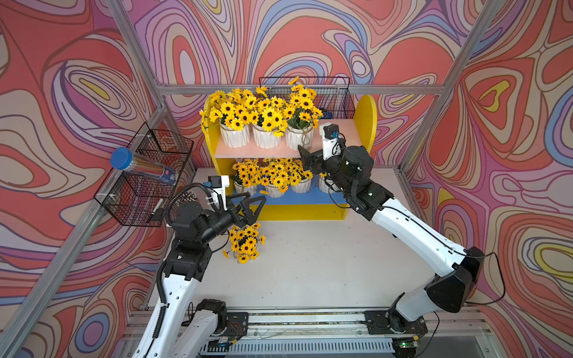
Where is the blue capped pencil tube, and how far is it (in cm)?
(142, 166), 67.4 cm
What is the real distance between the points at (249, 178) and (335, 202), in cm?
38.8
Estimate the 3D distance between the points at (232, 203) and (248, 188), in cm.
27.9
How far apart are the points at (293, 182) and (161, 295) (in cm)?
55.0
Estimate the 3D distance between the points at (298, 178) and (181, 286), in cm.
52.9
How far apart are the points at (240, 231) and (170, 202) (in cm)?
41.7
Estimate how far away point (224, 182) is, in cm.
56.8
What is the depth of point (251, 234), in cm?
80.1
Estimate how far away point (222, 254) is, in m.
0.78
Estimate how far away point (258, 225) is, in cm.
85.6
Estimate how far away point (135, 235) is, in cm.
80.4
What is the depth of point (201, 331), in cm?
56.4
